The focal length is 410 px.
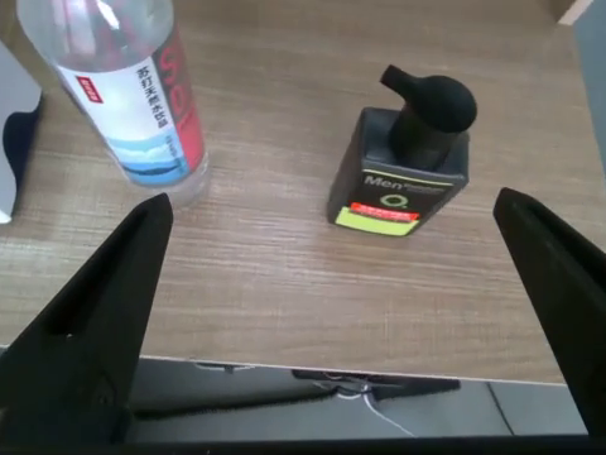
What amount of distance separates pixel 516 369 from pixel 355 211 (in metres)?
0.16

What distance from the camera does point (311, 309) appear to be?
28.3 cm

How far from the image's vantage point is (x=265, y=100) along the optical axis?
0.33 m

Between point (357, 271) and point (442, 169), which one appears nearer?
point (442, 169)

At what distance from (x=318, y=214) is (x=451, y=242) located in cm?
10.2

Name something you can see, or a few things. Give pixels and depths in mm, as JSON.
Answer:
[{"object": "pump bottle", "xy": [402, 158], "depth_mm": 211}]

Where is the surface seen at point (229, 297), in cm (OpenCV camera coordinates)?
(-5.0, 4.8, 28.0)

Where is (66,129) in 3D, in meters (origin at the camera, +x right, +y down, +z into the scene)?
(-0.179, -0.074, 0.308)

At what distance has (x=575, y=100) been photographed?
0.37m

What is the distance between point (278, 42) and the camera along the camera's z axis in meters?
0.35

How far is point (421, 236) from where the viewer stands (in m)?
0.31

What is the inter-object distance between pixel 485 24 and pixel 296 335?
1.104 feet

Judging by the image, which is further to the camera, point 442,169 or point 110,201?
point 110,201

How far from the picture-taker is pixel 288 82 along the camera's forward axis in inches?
13.40

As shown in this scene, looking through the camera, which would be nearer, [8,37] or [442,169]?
[442,169]

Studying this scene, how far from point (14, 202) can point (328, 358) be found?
0.24 meters

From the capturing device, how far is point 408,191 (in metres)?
0.23

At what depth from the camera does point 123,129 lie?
19.4 centimetres
